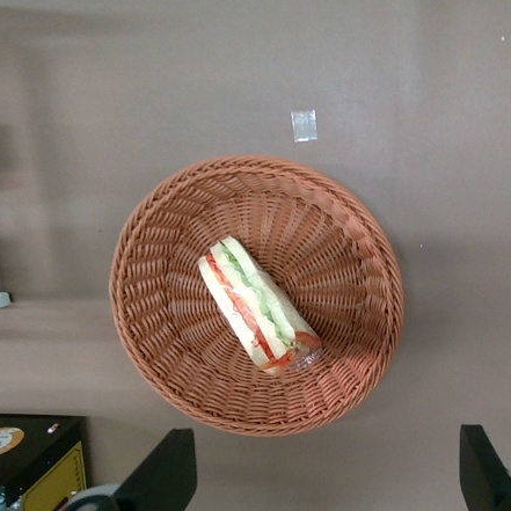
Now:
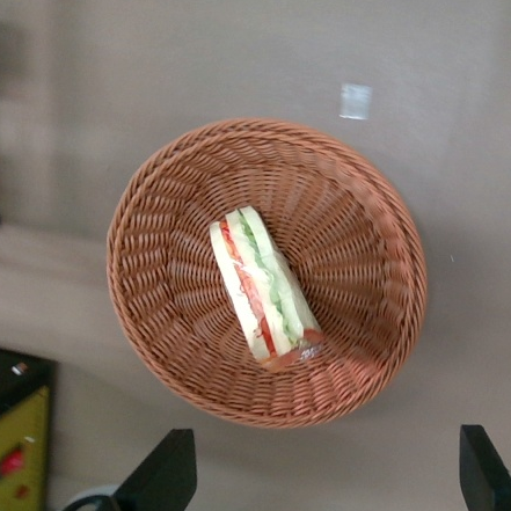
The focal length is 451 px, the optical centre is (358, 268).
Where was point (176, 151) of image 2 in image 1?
[155, 201]
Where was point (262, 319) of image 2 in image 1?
[257, 330]
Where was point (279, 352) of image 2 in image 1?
[277, 356]
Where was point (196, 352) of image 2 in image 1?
[209, 380]
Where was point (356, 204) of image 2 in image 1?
[323, 215]
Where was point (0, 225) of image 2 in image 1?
[13, 302]
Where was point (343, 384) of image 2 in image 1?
[347, 380]
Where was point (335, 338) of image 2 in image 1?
[332, 340]
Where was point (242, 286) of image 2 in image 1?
[235, 306]
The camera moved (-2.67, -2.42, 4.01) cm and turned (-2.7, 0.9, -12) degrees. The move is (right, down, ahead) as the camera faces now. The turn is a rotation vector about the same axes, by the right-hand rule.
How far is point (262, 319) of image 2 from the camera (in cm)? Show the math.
In image 1: (257, 330)
Lens distortion: small
Without the rotation = (257, 330) rotated by (2.7, -0.9, 12) degrees = (242, 286)
Disparity in y = 286 − 319 = -33 px
Pixels from centre = 286 − 268 = 18 px
Depth = (focal length × move down − pixels from centre × move ahead) ÷ disparity = (451 × (-2.42) − 18 × 4.01) ÷ (-33) = (-1091.42 − 72.18) ÷ (-33) = -1163.6 ÷ (-33) = 35.3 cm
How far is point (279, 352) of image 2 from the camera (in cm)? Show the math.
In image 1: (277, 356)
Lens distortion: small
Without the rotation = (277, 356) rotated by (2.7, -0.9, 12) degrees = (256, 315)
Disparity in y = 315 − 352 = -37 px
Pixels from centre = 315 − 268 = 47 px
Depth = (focal length × move down − pixels from centre × move ahead) ÷ disparity = (451 × (-2.42) − 47 × 4.01) ÷ (-37) = (-1091.42 − 188.47) ÷ (-37) = -1279.89 ÷ (-37) = 34.6 cm
